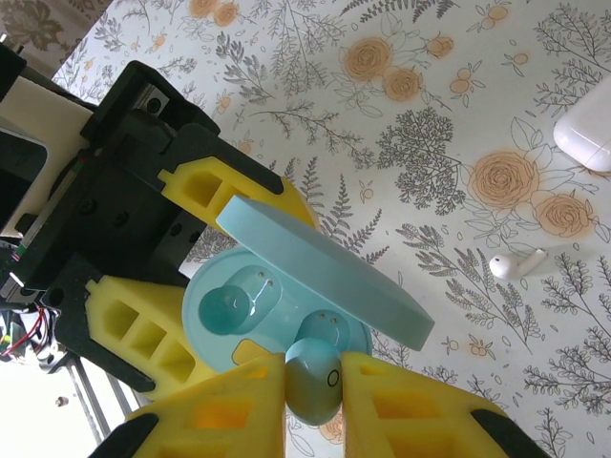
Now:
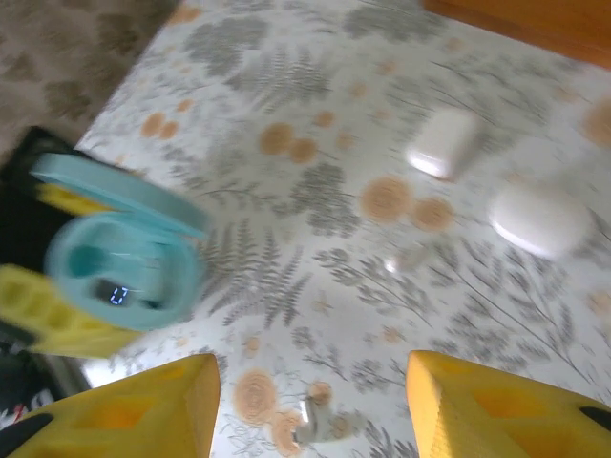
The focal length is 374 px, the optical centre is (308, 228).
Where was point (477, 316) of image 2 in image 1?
[595, 357]
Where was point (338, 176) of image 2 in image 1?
[445, 132]
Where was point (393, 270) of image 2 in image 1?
[497, 272]
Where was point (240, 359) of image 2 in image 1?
hidden
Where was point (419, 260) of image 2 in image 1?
[533, 269]
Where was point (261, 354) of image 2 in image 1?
hidden
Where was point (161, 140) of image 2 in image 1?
[215, 26]
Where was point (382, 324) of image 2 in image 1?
[468, 332]
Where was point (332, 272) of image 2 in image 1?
[417, 253]
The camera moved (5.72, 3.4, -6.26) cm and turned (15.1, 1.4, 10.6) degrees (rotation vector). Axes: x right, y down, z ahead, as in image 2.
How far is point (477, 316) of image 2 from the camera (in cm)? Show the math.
Match in image 1: (595, 357)
Lens distortion: small
Corrected for the turn = (595, 357) rotated by (-15.1, -1.4, -10.6) degrees = (643, 413)
Disparity in x = 643 − 477 = 166 px
Pixels from centre = 643 − 308 = 335 px
Depth = (focal length × move right − pixels from centre × move ahead) / disparity = (374 × 5.72 − 335 × (-6.26)) / 166 = (2139.28 − (-2097.1)) / 166 = 4236.38 / 166 = 25.5 cm
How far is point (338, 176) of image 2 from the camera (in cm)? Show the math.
Match in image 1: (445, 132)
Lens distortion: small
Corrected for the turn = (445, 132) rotated by (-15.1, -1.4, -10.6) degrees = (419, 211)
Disparity in x = 419 − 338 = 81 px
Pixels from centre = 419 − 308 = 111 px
Depth = (focal length × move right − pixels from centre × move ahead) / disparity = (374 × 5.72 − 111 × (-6.26)) / 81 = (2139.28 − (-694.86)) / 81 = 2834.14 / 81 = 35.0 cm
